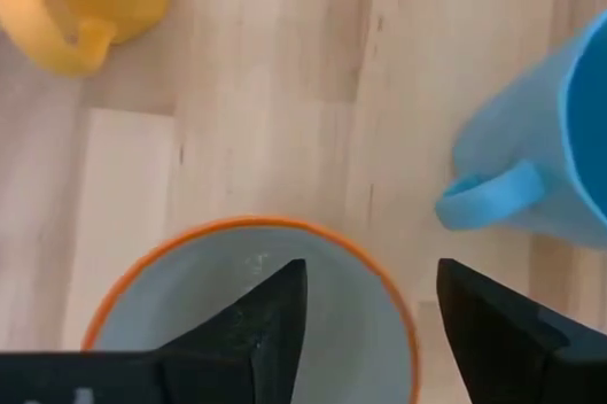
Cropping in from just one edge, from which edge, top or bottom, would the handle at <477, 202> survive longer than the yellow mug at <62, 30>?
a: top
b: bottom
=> a
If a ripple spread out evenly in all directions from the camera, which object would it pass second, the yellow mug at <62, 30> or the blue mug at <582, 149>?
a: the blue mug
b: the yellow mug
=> a
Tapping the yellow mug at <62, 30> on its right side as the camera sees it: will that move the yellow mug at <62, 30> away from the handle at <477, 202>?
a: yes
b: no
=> a
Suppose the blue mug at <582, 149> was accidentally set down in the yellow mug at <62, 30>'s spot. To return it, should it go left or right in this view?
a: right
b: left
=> a
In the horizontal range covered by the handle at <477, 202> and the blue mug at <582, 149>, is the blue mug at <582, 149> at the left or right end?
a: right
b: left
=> a
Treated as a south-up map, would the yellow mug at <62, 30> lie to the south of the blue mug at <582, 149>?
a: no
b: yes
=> b
